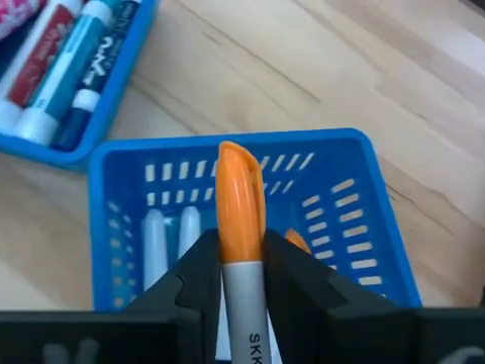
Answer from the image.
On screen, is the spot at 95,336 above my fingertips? No.
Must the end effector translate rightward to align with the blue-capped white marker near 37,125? No.
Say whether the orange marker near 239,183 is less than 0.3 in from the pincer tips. No.
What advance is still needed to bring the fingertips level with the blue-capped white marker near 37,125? About 57 mm.
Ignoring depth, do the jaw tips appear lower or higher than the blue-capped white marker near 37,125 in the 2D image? Lower.
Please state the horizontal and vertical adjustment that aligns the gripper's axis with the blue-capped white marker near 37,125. Left 91 mm, then up 28 mm.
